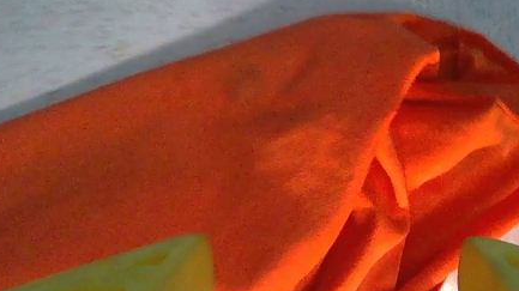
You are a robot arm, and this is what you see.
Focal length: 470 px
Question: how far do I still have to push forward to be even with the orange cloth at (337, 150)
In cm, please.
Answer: roughly 11.0 cm

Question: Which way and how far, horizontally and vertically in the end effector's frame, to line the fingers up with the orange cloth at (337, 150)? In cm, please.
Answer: right: 0.1 cm and down: 4.8 cm

